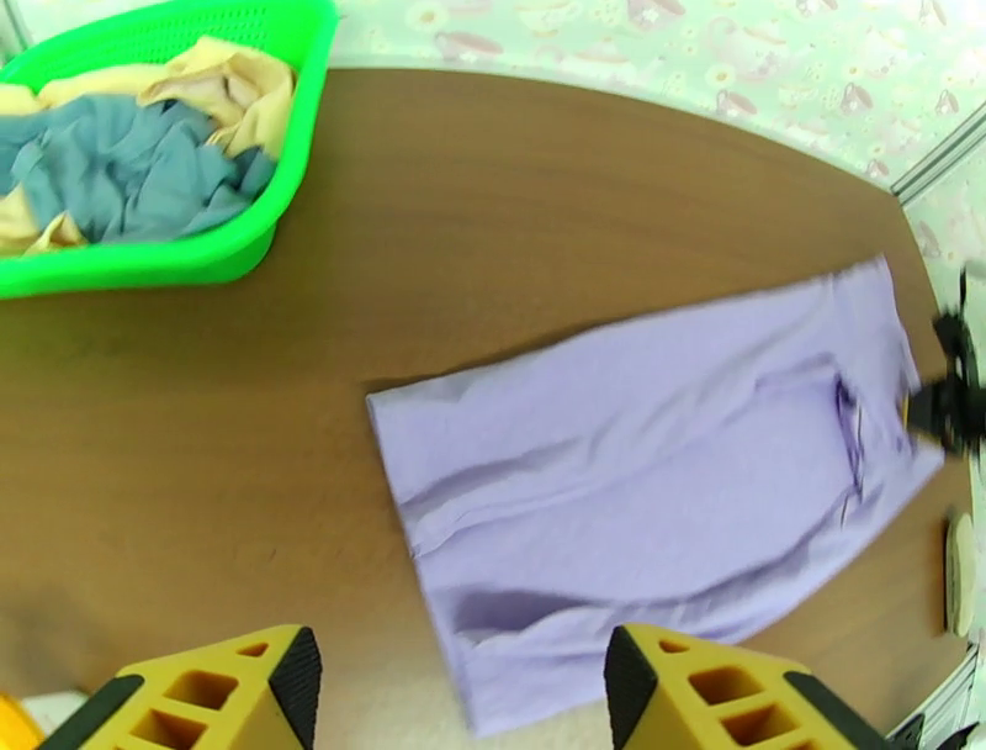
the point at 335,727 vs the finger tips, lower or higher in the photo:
lower
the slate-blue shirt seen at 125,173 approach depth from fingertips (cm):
27.3
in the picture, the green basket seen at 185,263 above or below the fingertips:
above
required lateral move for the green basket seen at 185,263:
left
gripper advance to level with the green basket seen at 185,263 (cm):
16.9
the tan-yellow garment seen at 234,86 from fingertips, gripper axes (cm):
17.2 left, then 14.2 up, then 31.0 forward
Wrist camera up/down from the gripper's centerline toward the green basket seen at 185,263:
up
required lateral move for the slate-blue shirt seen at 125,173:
left
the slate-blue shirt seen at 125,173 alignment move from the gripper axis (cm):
25.4 left, then 9.2 up
